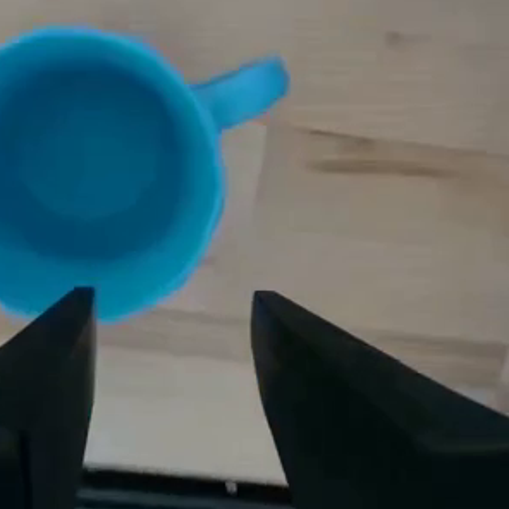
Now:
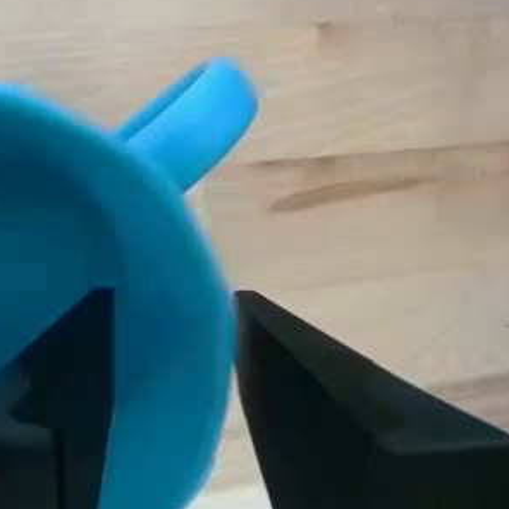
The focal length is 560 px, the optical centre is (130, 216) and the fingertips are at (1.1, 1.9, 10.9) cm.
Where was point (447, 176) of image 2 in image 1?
[466, 175]
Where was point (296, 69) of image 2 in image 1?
[358, 64]
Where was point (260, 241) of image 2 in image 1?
[296, 188]
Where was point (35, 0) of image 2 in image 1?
out of view
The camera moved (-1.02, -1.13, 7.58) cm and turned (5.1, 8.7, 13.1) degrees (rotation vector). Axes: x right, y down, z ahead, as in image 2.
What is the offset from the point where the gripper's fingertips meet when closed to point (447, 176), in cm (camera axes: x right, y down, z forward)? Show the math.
Match in image 1: (466, 175)
Lens distortion: small
Without the rotation = (466, 175) rotated by (-5.1, -8.7, -13.1) degrees = (347, 166)
Shift in x = 347 − 447 = -100 px
Pixels from centre = 347 − 130 = 217 px
Depth = (focal length × move right − pixels from centre × move ahead) / shift = (560 × (-1.02) − 217 × 7.58) / (-100) = (-571.2 − 1644.86) / (-100) = -2216.06 / (-100) = 22.2 cm
Right of the camera ≈ 12.8 cm
Down from the camera ≈ -1.6 cm
Offset = (right, down, depth) − fingertips = (12.8, -1.6, 22.2) − (1.1, 1.9, 10.9) = (11.7, -3.5, 11.3) cm
Is that point where the fingertips would close? no
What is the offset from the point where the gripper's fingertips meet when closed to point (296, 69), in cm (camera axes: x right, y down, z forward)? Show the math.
Match in image 1: (358, 64)
Lens distortion: small
Without the rotation = (358, 64) rotated by (-5.1, -8.7, -13.1) degrees = (229, 86)
Shift in x = 229 − 296 = -67 px
Pixels from centre = 229 − 130 = 99 px
Depth = (focal length × move right − pixels from centre × move ahead) / shift = (560 × (-1.02) − 99 × 7.58) / (-67) = (-571.2 − 750.42) / (-67) = -1321.62 / (-67) = 19.7 cm
Right of the camera = (x − centre x) × depth / focal length = (296 − 130) × 19.7 / 560 = 5.8 cm
Down from the camera = (y − centre y) × depth / focal length = (69 − 216) × 19.7 / 560 = -5.2 cm
Offset = (right, down, depth) − fingertips = (5.8, -5.2, 19.7) − (1.1, 1.9, 10.9) = (4.7, -7.1, 8.8) cm
Is that point where the fingertips would close? no
